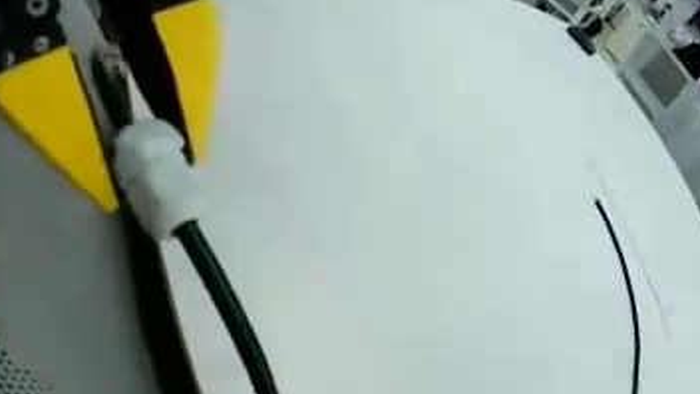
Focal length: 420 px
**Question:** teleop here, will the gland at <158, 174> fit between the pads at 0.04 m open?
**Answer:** yes

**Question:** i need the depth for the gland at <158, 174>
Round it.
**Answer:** 4 in

